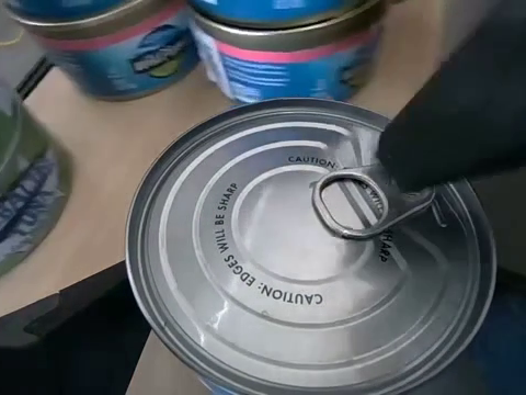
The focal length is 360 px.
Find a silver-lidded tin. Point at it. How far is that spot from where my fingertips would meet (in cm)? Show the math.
Where the fingertips would meet: pixel (301, 263), depth ~ 11.0 cm
Silver-lidded tin: pixel (297, 252), depth ~ 8.0 cm
Ahead = object depth - fingertip depth = 8.0 - 11.0 = -3.0 cm
Right of the fingertips ~ -0.4 cm
Down from the fingertips ~ -0.7 cm
Total distance = sqrt(ahead**2 + right**2 + down**2) = sqrt((-3.0)**2 + (-0.4)**2 + (-0.7)**2) = 3.1 cm
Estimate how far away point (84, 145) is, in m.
0.166
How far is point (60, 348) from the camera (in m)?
0.061
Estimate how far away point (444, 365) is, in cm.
6.7
